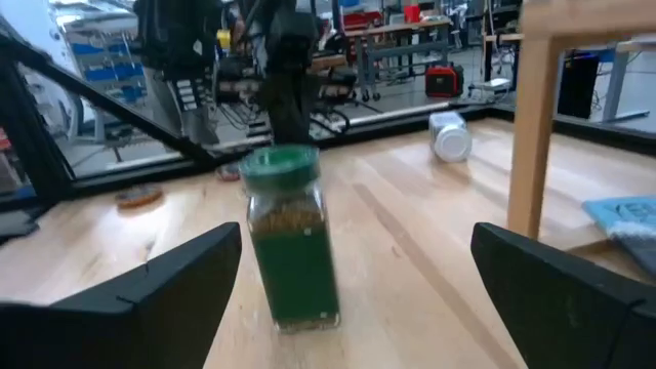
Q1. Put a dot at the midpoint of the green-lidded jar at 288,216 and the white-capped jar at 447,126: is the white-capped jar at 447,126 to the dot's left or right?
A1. Right.

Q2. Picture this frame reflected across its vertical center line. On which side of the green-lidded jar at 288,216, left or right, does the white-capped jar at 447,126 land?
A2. Left.

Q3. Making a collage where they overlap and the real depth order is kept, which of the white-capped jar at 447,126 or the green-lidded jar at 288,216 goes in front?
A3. The green-lidded jar.

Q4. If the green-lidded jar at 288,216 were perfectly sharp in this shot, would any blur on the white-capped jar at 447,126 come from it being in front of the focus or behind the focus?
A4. Behind the focus.

